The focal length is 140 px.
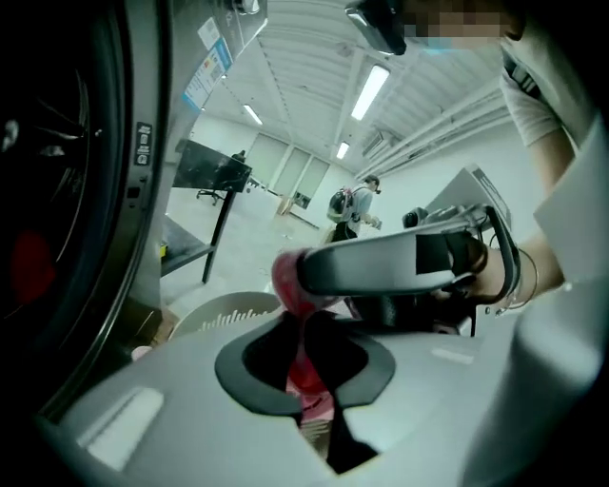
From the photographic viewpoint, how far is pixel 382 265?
0.059 meters

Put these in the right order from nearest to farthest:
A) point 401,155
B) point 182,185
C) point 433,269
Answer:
point 433,269
point 182,185
point 401,155

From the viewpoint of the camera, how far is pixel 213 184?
48.9 centimetres

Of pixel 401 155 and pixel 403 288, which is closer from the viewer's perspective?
pixel 403 288

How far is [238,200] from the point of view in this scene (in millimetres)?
2779

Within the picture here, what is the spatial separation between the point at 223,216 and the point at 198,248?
22.3 cm

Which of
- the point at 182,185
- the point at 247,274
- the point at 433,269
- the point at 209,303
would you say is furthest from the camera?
the point at 247,274

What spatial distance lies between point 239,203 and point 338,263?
312.3 centimetres

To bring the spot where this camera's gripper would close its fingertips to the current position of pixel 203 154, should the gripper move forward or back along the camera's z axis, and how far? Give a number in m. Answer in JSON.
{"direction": "forward", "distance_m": 0.251}

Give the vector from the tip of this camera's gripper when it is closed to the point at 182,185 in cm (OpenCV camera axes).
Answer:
(-37.2, -22.5, 24.2)

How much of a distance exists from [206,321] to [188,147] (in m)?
0.448

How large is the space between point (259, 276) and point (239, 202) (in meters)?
2.048

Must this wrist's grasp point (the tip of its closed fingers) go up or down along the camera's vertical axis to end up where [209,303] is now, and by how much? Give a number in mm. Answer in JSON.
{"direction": "down", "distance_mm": 61}

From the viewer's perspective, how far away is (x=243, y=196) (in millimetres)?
2765

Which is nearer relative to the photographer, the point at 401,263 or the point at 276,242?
the point at 401,263

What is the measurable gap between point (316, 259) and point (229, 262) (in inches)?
54.70

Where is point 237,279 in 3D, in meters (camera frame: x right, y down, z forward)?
(-0.536, 0.318, 1.140)

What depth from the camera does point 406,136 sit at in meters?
1.952

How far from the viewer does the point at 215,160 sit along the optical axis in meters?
0.426

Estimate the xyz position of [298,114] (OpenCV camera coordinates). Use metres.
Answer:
(-0.060, -3.204, 2.917)

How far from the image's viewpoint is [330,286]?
0.065m

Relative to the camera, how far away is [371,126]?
222.5 cm

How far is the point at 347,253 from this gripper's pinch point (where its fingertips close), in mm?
68

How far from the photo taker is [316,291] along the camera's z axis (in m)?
0.069

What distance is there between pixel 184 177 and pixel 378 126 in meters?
3.301

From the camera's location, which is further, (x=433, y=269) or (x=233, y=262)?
(x=233, y=262)

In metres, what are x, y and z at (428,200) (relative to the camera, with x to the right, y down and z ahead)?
(1.785, -0.581, 1.575)
